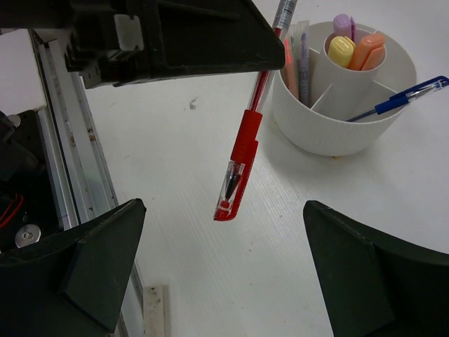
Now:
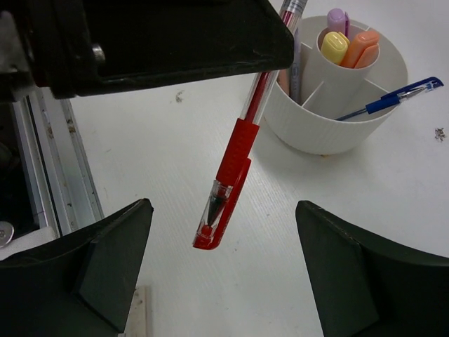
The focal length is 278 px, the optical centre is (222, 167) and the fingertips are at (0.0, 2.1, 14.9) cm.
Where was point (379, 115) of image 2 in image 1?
[389, 115]
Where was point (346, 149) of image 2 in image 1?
[358, 150]
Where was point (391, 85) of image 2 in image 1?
[399, 85]
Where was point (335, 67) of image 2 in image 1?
[342, 69]
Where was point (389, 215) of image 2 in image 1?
[403, 217]
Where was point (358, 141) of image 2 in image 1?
[368, 142]
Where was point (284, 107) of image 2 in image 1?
[293, 110]
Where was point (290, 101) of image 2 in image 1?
[298, 104]
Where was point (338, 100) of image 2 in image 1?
[347, 102]
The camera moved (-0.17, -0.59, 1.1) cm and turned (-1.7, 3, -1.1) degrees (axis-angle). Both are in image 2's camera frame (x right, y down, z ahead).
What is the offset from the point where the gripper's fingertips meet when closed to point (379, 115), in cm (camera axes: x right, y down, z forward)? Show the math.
Match in image 1: (389, 115)
Lens distortion: small
With the camera's turn undone = (389, 115) rotated by (1.7, -3, 1.1) degrees = (372, 111)
Parallax in x = 372 - 379 = -7 px, too small to triangulate
Depth ~ 28.0 cm
Right of the camera ~ 16.1 cm
Down from the camera ~ -5.3 cm
Offset = (right, down, depth) - fingertips = (16.1, -5.3, 28.0) - (0.0, 2.1, 14.9) = (16.1, -7.4, 13.1) cm
Would the fingertips close on that exact spot? no
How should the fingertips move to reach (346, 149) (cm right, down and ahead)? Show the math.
Match in image 1: (358, 150)
Lens distortion: small
With the camera's turn undone = (358, 150) rotated by (1.7, -3, 1.1) degrees = (341, 145)
Parallax in x = 341 - 346 = -5 px, too small to triangulate
Depth ~ 31.9 cm
Right of the camera ~ 14.5 cm
Down from the camera ~ -2.0 cm
Offset = (right, down, depth) - fingertips = (14.5, -2.0, 31.9) - (0.0, 2.1, 14.9) = (14.5, -4.1, 17.0) cm
Would the fingertips close on that exact spot? no
